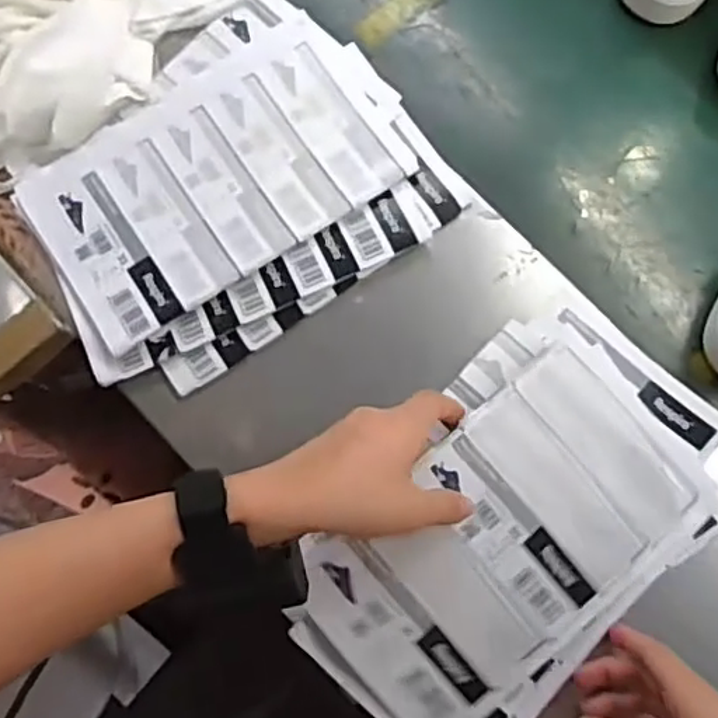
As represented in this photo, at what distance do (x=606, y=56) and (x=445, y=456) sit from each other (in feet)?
1.144

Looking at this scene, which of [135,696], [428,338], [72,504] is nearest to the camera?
[428,338]

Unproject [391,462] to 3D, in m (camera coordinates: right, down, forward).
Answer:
(0.017, 0.053, 0.410)

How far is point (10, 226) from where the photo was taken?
56.3cm

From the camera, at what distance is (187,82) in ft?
1.869

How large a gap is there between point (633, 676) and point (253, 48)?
1.580ft

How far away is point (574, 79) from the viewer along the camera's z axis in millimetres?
616

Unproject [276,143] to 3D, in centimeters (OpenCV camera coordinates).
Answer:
(-5.6, -14.7, 55.8)

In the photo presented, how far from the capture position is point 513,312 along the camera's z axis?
1.735ft

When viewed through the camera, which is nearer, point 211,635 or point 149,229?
point 149,229

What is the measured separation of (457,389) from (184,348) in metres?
0.180

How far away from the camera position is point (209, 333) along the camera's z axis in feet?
1.740

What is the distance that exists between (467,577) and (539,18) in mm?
426

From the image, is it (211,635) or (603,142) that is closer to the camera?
(603,142)

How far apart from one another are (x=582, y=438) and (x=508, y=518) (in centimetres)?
6.8

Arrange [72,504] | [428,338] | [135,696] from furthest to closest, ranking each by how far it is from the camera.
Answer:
[135,696] > [72,504] > [428,338]

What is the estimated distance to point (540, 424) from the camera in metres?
0.487

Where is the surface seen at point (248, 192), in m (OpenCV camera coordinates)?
(-0.074, -0.112, 0.548)

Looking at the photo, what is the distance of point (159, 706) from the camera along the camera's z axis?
1.050 meters

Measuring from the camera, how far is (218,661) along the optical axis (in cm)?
105.9

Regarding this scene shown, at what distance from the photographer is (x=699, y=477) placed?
1.593 ft

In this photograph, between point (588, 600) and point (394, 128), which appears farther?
point (394, 128)

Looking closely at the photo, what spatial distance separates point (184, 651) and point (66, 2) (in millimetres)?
801
